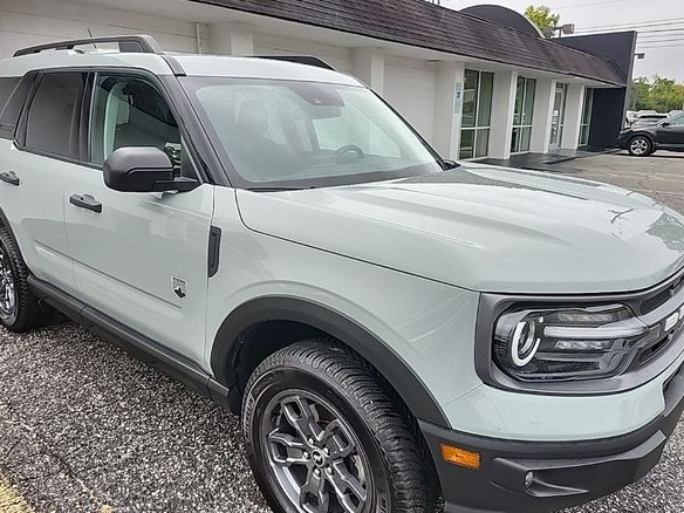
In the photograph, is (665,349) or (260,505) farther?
(260,505)

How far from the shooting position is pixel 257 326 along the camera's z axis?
217cm

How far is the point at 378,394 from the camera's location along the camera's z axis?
1860mm

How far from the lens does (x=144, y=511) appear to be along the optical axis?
232 centimetres

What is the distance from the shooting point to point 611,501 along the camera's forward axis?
2.43 m

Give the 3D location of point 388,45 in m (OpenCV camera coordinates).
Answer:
(0.96, -4.39, 11.68)

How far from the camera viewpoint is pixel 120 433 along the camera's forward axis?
2.85m

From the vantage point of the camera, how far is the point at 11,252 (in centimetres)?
371

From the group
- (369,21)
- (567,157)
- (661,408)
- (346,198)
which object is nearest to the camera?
(661,408)

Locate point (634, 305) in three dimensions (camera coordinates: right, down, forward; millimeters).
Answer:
(859, 143, 1655)

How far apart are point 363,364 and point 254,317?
0.46 m

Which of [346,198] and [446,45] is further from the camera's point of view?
[446,45]

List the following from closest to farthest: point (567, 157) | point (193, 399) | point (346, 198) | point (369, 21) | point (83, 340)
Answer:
point (346, 198)
point (193, 399)
point (83, 340)
point (369, 21)
point (567, 157)

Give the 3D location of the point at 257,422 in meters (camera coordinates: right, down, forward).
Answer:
(-0.34, 0.67, 2.23)

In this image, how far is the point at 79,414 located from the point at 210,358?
1.17 meters

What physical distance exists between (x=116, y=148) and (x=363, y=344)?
188 centimetres

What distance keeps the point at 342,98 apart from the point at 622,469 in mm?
2262

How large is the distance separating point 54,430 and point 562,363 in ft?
8.33

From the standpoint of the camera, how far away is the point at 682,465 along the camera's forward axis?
2.71 m

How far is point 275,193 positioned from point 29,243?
2.15 meters

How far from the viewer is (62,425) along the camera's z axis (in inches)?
114

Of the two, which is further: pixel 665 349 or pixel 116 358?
pixel 116 358

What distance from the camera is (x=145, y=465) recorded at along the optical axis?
2613 millimetres
